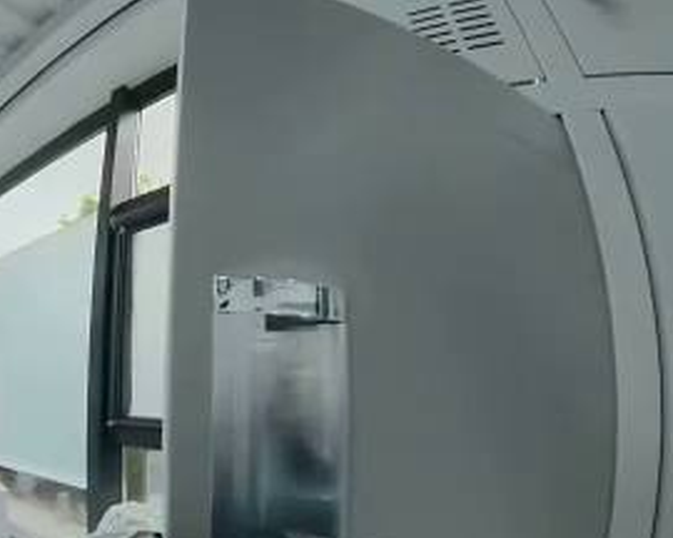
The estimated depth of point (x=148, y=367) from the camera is 1.18 m.
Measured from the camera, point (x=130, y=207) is 1.31 m away.
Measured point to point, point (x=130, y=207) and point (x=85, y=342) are 0.60 m apart.
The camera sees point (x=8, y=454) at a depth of 1.28 m.
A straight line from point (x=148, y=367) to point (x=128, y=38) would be 1.36 m long.
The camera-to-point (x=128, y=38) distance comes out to 1.33 m.
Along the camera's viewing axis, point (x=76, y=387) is 1.26 m out.
